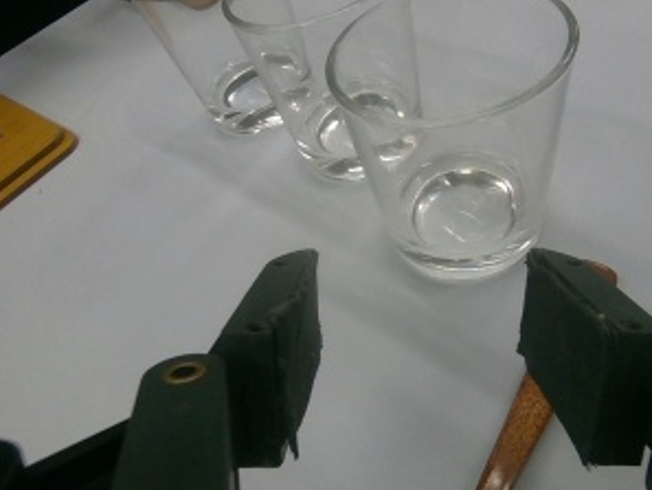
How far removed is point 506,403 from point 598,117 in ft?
0.479

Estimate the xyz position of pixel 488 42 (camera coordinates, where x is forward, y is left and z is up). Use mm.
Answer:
(164, -57, 71)

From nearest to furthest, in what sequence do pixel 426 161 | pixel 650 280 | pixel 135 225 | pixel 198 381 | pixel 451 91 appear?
pixel 198 381, pixel 426 161, pixel 650 280, pixel 451 91, pixel 135 225

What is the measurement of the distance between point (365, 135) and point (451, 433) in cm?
10.0

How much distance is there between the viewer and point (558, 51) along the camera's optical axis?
0.131 metres

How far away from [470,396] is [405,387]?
23mm

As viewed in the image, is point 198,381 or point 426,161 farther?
point 426,161

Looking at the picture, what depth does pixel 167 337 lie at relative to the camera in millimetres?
212

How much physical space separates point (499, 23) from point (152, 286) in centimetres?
18.5

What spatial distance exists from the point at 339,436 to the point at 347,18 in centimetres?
14.5

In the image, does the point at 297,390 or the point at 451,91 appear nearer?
the point at 297,390

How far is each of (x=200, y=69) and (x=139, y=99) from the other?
11.0 cm

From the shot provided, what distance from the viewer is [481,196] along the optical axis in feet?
0.476

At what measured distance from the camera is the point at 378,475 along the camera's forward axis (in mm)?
152

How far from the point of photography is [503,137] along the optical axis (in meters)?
0.123

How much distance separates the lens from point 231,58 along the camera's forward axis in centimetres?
24.4

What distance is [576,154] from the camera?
8.06 inches

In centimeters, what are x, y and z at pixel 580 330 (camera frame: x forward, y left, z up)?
(7.3, -4.1, -1.4)

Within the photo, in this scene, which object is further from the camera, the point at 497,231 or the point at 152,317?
the point at 152,317

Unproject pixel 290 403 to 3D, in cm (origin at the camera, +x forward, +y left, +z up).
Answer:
(7.6, 0.5, -2.5)

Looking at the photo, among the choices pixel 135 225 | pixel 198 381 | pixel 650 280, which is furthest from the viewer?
pixel 135 225

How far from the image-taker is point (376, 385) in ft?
0.559

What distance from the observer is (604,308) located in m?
0.070
